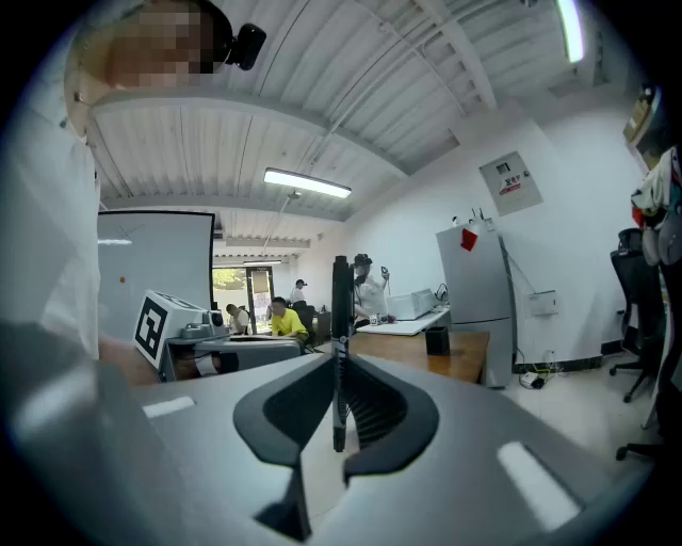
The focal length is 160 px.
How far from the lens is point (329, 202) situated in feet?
9.988

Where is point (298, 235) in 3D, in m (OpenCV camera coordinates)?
(-1.220, -1.075, 4.392)

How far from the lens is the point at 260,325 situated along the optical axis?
528.3 cm

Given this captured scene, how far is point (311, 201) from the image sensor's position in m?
2.920

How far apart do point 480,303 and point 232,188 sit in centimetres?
344.2

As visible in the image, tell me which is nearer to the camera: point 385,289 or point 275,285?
point 385,289

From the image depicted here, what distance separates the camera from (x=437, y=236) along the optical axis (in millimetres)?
1346

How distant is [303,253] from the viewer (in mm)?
5471

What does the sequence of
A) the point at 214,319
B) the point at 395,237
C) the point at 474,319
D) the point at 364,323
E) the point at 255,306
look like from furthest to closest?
the point at 255,306, the point at 395,237, the point at 364,323, the point at 474,319, the point at 214,319

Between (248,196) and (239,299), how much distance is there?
13.078 feet

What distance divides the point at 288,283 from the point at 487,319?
227.77 inches

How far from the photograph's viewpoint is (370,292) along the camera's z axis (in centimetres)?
180.2

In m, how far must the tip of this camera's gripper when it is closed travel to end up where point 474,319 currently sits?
1.556

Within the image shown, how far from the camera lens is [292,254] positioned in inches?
231.01

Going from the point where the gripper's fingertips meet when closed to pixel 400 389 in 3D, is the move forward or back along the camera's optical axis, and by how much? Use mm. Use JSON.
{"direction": "back", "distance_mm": 38}

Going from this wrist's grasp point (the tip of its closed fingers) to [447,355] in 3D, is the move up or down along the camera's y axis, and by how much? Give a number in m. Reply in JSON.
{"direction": "down", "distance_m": 0.326}

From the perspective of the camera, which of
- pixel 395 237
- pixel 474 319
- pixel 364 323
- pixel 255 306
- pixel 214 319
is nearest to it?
pixel 214 319

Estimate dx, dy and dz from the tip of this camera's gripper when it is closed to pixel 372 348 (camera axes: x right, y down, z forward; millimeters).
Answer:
(201, 427, 861)

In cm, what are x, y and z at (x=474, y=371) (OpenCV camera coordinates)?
(46.9, 34.9, 42.1)

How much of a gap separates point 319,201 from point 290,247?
208.5cm

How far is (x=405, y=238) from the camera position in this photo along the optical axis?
7.729 feet

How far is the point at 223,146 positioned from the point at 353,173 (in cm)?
185.9

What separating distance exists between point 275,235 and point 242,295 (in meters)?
2.693

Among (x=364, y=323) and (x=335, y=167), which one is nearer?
(x=364, y=323)

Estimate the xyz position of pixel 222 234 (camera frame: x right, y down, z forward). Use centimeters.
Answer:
(-254.7, -83.2, 291.2)

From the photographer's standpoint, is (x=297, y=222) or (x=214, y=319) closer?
(x=214, y=319)

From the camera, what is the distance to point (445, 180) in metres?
1.751
